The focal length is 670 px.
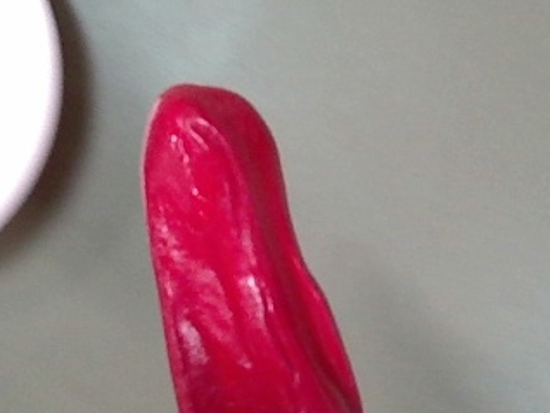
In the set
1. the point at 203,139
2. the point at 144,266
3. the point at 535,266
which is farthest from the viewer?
the point at 144,266

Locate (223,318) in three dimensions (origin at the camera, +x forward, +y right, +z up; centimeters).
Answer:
(12.0, -0.9, -2.0)

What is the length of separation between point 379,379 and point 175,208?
231 millimetres

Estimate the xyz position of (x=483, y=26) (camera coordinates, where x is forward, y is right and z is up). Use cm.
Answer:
(32.6, 10.2, 8.8)

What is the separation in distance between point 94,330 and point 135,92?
121 mm

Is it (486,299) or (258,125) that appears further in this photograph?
(486,299)

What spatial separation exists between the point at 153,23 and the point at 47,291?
14.4cm

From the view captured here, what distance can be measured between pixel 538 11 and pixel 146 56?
19.4 centimetres

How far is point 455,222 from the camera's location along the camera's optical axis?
0.324 meters

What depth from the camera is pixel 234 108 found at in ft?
0.433

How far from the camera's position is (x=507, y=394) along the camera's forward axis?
1.045 ft

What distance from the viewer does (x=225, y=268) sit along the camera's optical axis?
0.120 meters

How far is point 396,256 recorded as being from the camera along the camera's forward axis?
1.071 feet

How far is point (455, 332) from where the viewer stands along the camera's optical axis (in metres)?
0.322

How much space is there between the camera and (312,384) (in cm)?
12.0

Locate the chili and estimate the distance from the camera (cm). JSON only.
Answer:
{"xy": [251, 348], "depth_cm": 11.8}

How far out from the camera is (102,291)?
1.122 feet

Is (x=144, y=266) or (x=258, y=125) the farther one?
(x=144, y=266)
